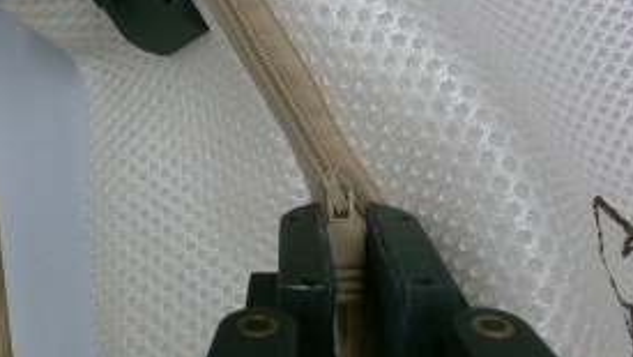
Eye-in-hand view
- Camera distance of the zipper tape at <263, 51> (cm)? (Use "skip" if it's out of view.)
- 10.4 cm
